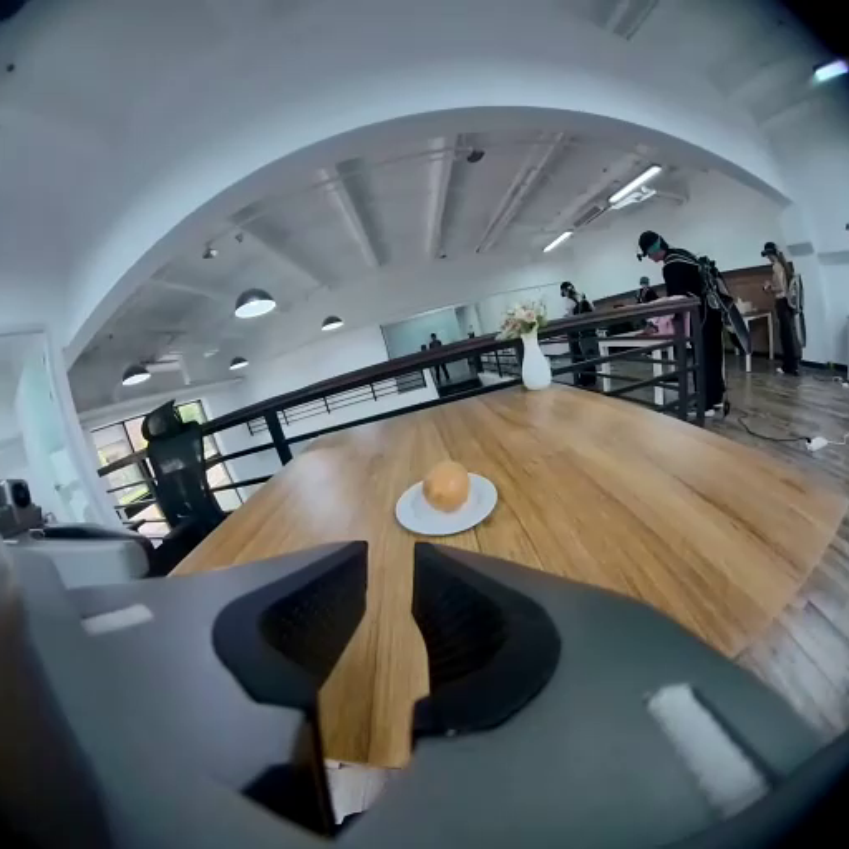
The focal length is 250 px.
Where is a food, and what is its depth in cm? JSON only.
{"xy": [445, 485], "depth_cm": 33.1}
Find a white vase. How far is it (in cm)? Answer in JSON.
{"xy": [536, 367], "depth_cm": 78.9}
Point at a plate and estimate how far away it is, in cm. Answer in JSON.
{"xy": [412, 516], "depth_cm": 35.1}
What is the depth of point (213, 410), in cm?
609.0
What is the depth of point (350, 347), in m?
6.12
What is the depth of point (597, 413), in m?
0.49
